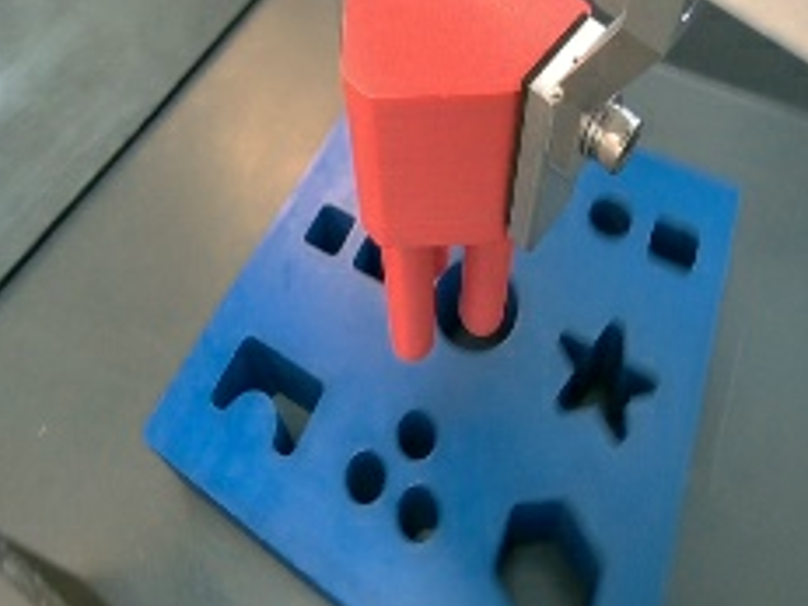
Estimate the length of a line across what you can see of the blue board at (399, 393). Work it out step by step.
Real span ≈ 23.4 cm
Endpoints: (194, 354), (692, 449)
Span in pixels = √((692 - 194)² + (449 - 354)²) = 507 px
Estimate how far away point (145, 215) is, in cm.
38.9
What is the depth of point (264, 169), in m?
0.40
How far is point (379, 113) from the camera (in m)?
0.11
